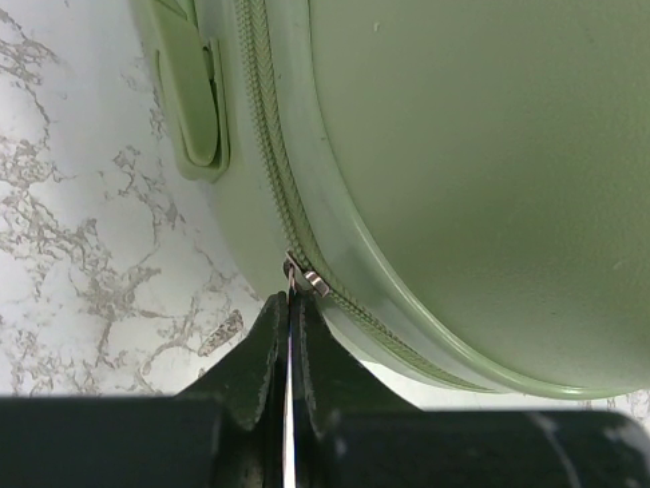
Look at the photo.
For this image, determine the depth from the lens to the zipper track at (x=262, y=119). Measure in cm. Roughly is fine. 13 cm
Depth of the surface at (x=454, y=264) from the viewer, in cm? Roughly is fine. 11 cm
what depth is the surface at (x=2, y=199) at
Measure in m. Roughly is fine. 0.21 m
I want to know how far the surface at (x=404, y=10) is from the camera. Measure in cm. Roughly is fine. 10 cm
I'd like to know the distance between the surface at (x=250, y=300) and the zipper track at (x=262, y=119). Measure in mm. 133 mm
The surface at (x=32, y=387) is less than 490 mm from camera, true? Yes
